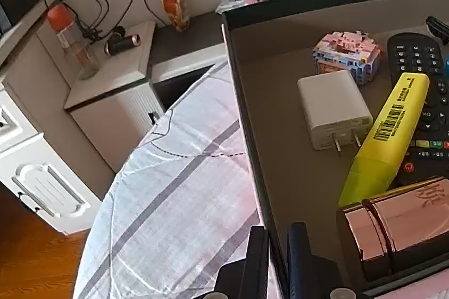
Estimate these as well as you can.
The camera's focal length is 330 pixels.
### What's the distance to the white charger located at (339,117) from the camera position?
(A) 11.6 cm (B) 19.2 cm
(B)

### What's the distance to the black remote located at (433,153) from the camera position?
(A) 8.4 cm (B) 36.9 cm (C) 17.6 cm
(C)

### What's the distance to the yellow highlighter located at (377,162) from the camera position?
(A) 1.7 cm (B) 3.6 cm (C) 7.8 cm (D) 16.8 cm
(D)

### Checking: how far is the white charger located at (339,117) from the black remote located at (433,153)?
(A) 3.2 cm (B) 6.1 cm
(B)

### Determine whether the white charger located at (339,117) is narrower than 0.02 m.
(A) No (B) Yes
(A)

